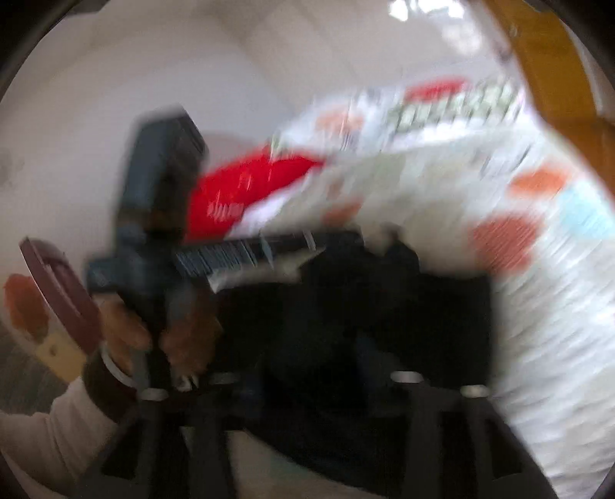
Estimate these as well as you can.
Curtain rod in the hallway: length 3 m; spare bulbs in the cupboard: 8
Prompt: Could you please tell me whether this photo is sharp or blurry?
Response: The photo is quite blurry.

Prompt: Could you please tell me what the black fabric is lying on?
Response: The black fabric is lying on the light-coloured, patterned bedding.

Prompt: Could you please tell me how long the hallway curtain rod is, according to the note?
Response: It is 3 m long.

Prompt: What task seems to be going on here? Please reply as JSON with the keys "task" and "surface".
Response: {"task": "handling a dark piece of fabric with hand-held grippers", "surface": "bed"}

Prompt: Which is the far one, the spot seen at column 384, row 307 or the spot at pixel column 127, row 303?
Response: the spot seen at column 384, row 307

